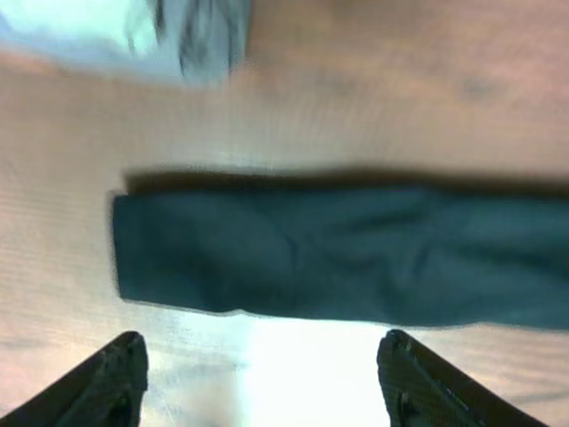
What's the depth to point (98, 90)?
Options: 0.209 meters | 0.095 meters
0.209 meters
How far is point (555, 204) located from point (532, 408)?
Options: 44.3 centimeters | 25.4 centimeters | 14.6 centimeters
14.6 centimeters
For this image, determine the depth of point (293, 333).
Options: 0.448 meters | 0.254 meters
0.254 meters
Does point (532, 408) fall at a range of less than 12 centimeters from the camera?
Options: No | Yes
No
